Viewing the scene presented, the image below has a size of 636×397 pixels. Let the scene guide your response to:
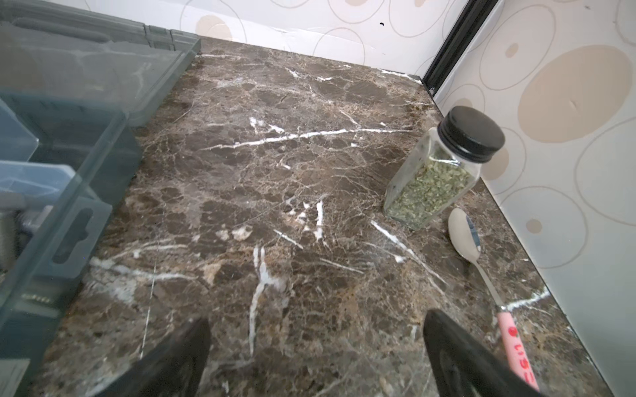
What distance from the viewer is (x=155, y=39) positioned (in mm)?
303

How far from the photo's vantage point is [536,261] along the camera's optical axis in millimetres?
302

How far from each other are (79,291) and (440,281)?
0.905 ft

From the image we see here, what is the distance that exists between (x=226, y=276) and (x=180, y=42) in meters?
0.317

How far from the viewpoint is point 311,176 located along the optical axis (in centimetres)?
24.0

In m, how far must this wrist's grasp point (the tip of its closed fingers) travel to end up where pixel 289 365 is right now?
0.080

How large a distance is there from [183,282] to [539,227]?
0.421 m

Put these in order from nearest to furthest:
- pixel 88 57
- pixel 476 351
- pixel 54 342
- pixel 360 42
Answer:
pixel 476 351
pixel 54 342
pixel 88 57
pixel 360 42

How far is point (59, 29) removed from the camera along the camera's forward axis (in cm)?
27.2

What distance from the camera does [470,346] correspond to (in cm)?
7.2

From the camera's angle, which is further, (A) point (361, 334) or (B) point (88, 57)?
(B) point (88, 57)

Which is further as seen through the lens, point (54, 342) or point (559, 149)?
point (559, 149)

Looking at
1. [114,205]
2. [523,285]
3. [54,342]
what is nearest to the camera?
[54,342]

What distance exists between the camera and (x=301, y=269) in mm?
185

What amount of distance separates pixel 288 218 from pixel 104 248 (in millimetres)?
136

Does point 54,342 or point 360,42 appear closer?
point 54,342

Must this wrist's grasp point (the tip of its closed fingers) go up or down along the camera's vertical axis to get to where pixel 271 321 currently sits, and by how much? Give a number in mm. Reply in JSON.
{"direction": "down", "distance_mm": 34}

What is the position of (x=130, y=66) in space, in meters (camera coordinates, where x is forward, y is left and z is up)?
(0.270, 0.227, 0.147)

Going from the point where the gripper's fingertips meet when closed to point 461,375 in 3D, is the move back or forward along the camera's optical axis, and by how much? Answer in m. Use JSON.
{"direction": "back", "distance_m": 0.021}

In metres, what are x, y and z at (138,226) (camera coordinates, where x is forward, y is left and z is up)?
(0.174, 0.140, -0.022)

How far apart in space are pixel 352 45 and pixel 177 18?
11.72 inches

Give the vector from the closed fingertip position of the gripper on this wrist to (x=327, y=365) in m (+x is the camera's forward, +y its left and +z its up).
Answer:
(0.059, -0.007, -0.058)

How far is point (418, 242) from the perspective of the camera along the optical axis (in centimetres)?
22.6

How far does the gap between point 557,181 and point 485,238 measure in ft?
0.463

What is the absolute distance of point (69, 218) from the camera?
4.89 inches

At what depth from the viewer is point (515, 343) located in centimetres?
17.4

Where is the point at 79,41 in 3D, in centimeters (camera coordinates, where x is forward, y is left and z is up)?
(27.2, 29.1, 17.7)
